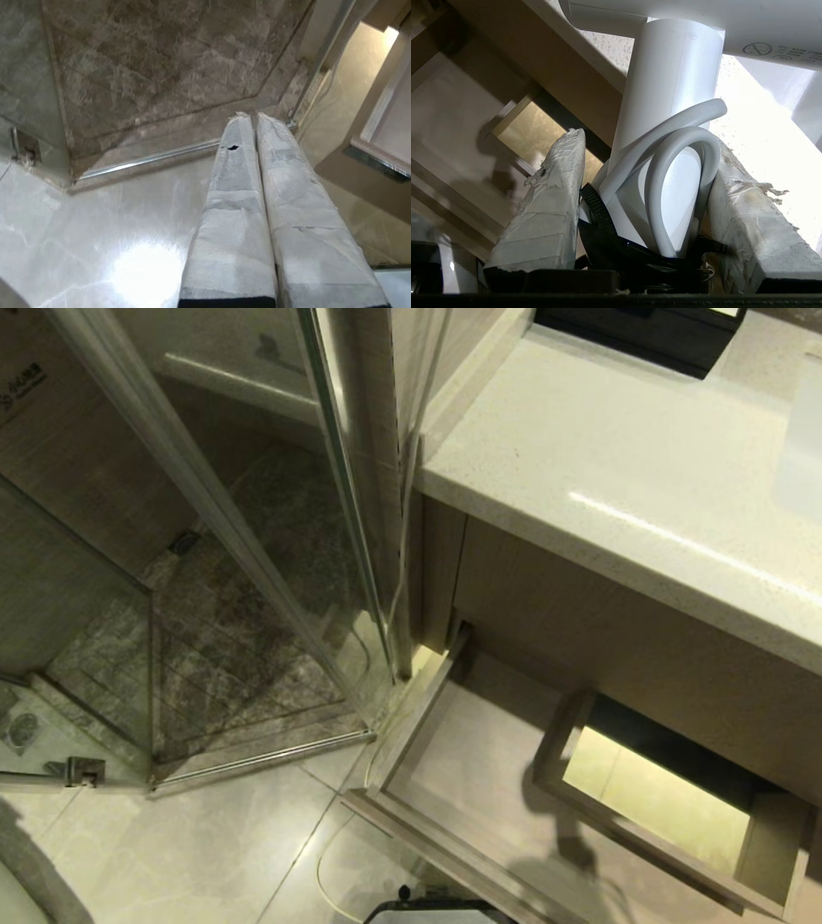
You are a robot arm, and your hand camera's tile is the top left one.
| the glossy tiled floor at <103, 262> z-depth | 87 cm. |
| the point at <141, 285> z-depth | 85 cm. |
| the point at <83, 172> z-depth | 88 cm. |
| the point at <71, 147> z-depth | 91 cm. |
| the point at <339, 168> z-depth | 61 cm. |
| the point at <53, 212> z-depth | 89 cm. |
